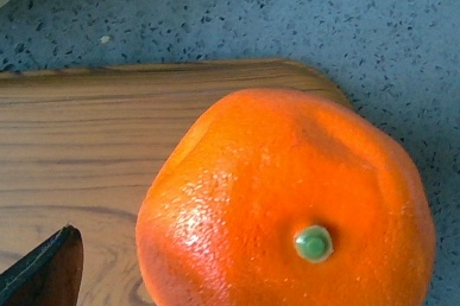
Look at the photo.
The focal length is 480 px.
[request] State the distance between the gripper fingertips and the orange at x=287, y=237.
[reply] 0.5 cm away.
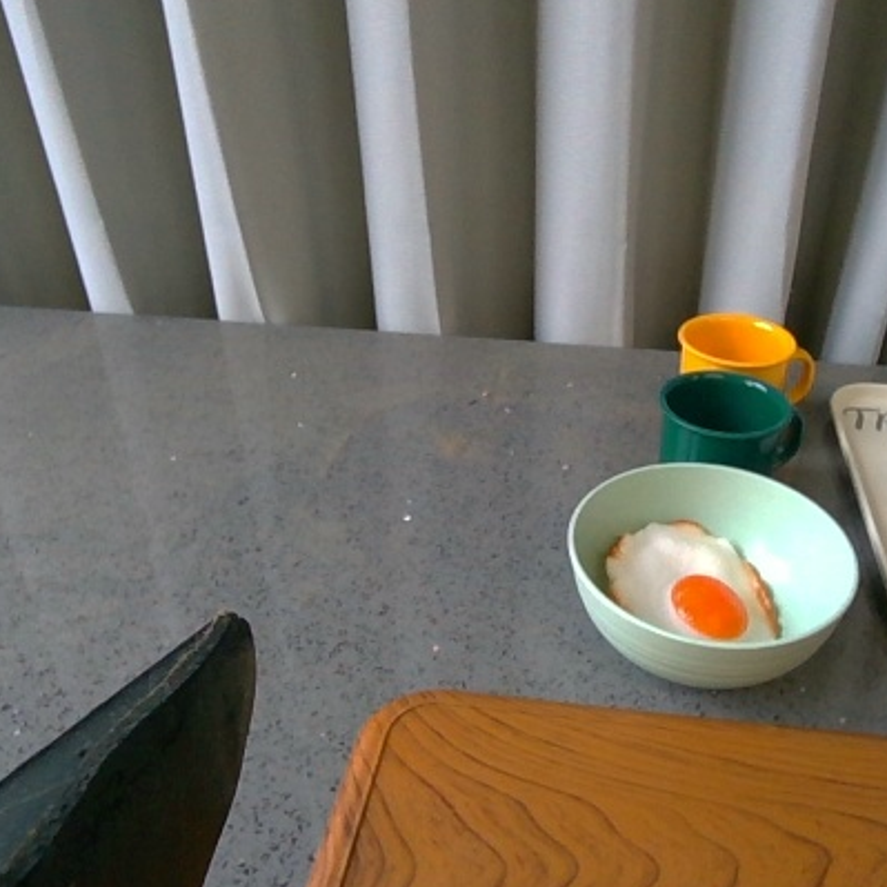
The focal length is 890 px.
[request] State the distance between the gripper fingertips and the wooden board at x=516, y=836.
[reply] 25.2 cm away.
